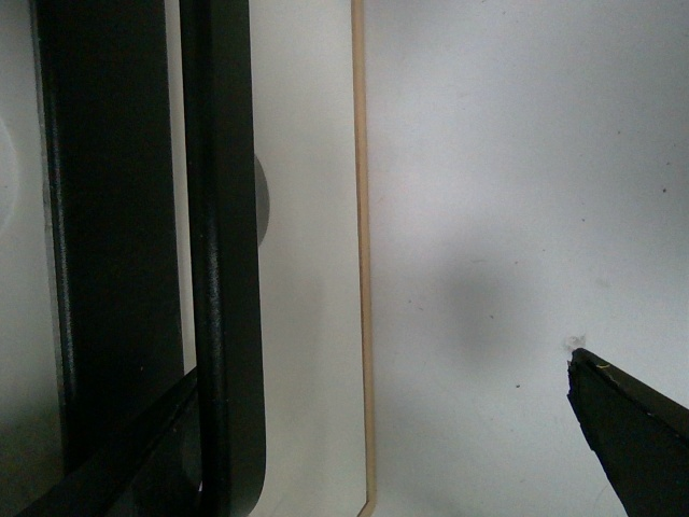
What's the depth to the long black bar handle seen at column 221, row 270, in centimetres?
About 8.2 cm.
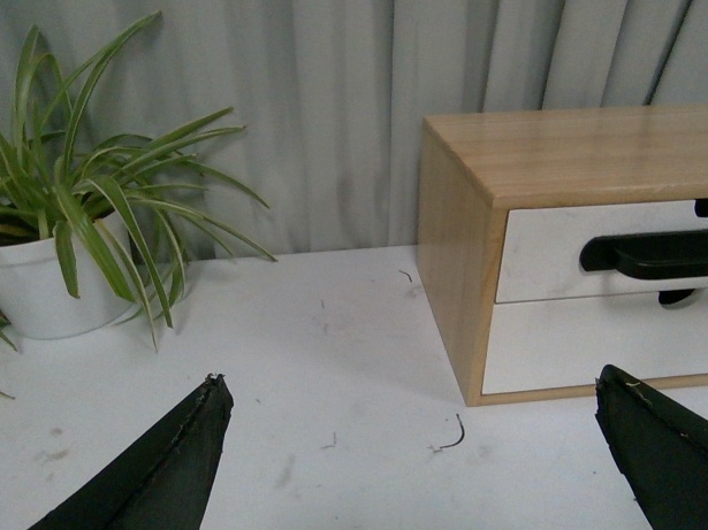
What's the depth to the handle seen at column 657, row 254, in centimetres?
About 32.5 cm.
